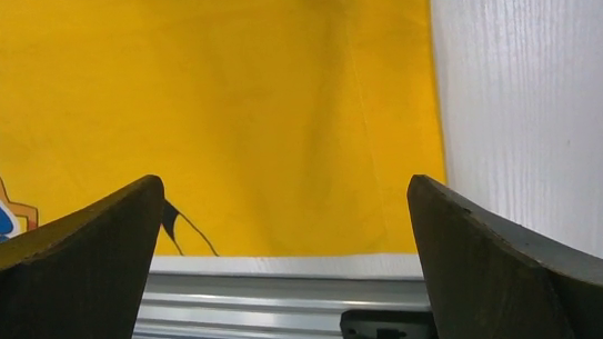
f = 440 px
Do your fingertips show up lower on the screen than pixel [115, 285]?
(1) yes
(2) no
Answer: 2
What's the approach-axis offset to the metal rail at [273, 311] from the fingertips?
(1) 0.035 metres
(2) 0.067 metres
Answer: 1
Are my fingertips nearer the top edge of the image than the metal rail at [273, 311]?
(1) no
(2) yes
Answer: 2
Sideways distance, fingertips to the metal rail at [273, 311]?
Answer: left 0.015 metres
